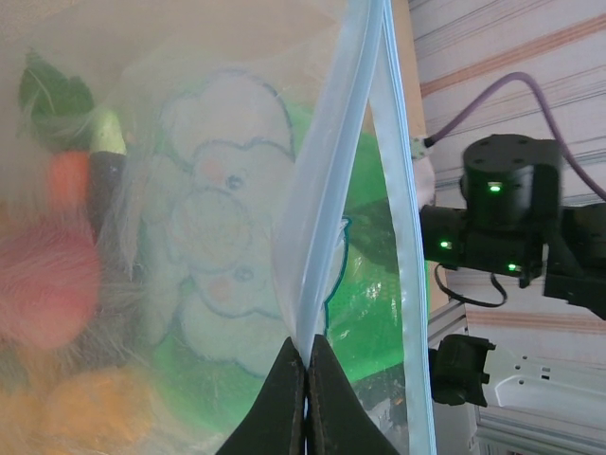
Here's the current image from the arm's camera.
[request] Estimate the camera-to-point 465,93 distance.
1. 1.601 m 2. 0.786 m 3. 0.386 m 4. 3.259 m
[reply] 2. 0.786 m
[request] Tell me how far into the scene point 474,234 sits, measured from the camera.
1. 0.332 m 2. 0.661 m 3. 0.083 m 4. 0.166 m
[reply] 1. 0.332 m
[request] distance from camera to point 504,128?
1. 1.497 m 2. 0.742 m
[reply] 2. 0.742 m
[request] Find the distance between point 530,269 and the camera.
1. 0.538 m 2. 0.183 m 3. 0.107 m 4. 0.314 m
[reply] 4. 0.314 m
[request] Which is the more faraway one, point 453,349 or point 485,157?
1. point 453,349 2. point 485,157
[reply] 1. point 453,349
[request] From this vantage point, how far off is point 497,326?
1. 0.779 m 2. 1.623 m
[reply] 1. 0.779 m
